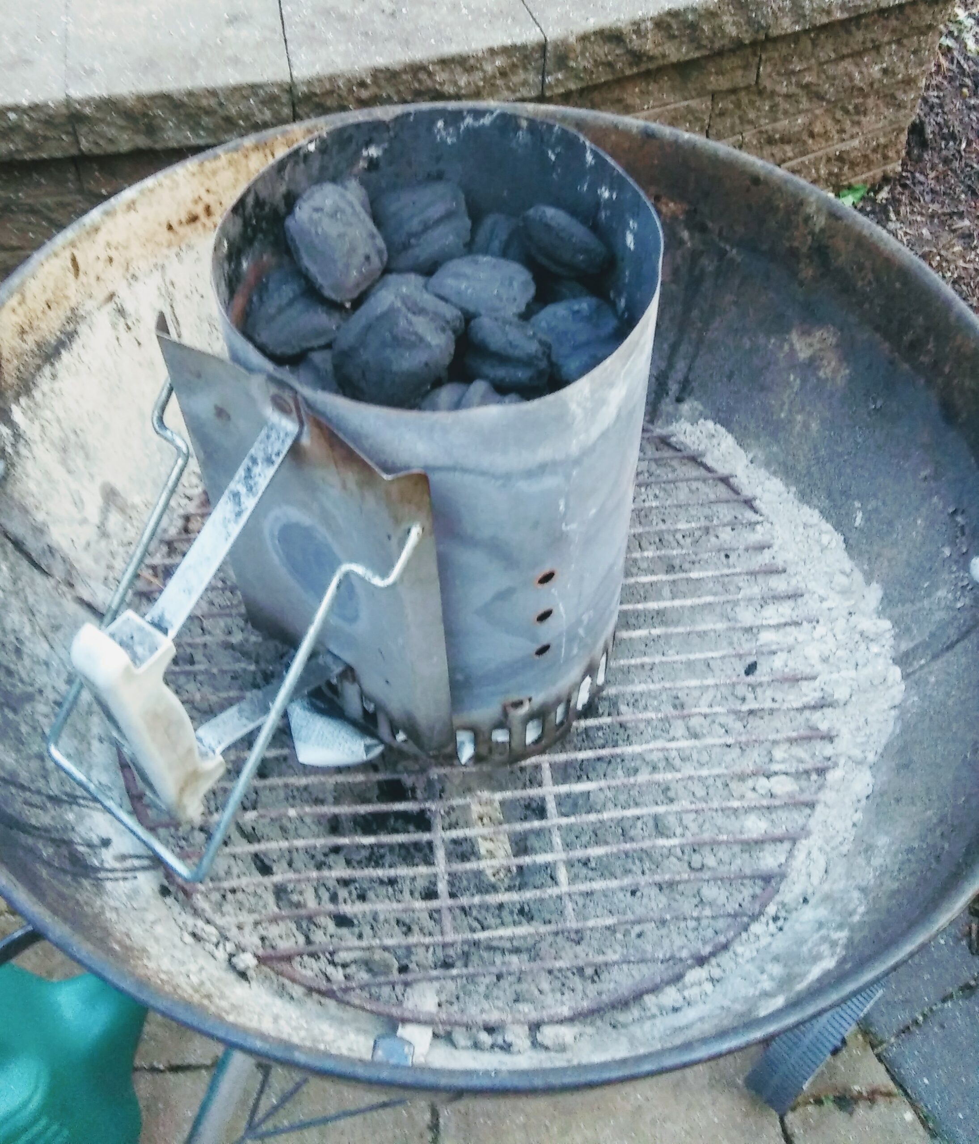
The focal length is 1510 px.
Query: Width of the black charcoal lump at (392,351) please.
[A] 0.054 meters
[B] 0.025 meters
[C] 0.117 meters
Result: [A]
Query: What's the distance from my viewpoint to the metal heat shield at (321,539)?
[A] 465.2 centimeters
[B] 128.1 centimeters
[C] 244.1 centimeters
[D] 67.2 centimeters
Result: [D]
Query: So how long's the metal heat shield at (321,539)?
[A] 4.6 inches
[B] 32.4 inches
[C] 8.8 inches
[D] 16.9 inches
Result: [C]
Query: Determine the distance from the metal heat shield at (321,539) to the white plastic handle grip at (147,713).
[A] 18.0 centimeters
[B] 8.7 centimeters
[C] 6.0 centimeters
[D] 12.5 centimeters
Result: [D]
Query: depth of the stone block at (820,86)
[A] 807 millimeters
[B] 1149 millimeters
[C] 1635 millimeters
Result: [B]
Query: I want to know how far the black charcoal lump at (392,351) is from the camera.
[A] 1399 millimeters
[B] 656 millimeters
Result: [B]
